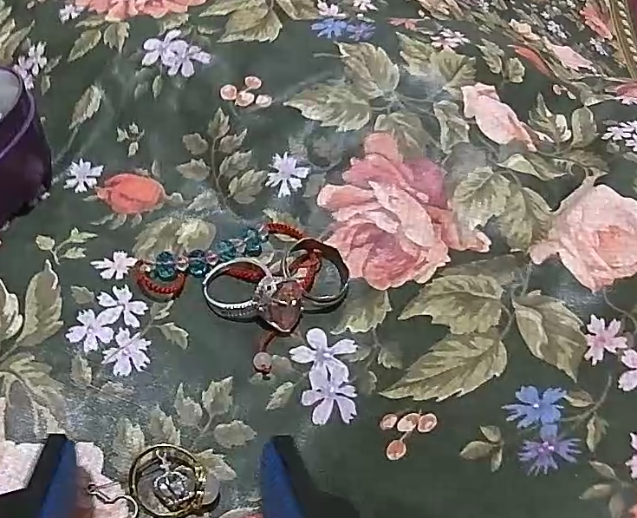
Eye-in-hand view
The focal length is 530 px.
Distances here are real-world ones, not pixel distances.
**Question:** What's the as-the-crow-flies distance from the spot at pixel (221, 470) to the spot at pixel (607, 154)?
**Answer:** 6.6 inches

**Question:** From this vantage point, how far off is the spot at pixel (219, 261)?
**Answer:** 6.4 inches

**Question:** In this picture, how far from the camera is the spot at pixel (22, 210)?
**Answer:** 6.6 inches

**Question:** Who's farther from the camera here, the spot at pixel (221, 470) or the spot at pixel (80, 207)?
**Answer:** the spot at pixel (80, 207)

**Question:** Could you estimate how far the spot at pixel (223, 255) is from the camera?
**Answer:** 6.5 inches

